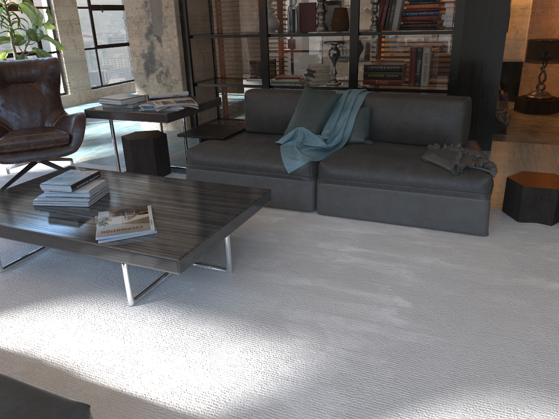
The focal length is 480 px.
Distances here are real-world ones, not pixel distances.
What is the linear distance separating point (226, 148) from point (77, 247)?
1.45m

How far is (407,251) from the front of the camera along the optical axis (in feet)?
8.58

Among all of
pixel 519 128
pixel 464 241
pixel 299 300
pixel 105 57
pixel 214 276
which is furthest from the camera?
pixel 105 57

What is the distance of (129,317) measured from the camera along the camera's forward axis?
212 cm

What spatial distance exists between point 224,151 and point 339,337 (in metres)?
1.78

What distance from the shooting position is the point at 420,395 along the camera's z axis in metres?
1.64

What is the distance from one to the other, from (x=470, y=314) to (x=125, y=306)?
4.99ft

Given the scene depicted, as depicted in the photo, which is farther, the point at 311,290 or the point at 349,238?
the point at 349,238

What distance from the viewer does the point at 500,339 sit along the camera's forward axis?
1.90 m

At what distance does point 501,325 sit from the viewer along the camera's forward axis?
1.98m

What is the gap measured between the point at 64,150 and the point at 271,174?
1713 millimetres

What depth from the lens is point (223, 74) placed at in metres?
5.95

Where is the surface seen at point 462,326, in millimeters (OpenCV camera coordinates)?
(749, 480, 1986)

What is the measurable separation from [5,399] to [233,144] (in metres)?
2.45

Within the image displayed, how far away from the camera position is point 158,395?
1.68m

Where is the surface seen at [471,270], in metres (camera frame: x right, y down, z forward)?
(0.96, 0.30, 2.42)

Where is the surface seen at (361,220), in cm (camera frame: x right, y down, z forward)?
(51, 7, 303)

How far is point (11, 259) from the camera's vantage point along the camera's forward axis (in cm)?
266

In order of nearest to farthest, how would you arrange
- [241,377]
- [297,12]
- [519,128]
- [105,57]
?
[241,377] < [297,12] < [519,128] < [105,57]

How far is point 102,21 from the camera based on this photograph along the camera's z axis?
26.7 feet

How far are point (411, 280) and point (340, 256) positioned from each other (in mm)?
414

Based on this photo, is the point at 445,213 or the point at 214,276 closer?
the point at 214,276

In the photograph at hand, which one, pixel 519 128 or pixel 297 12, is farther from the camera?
pixel 519 128
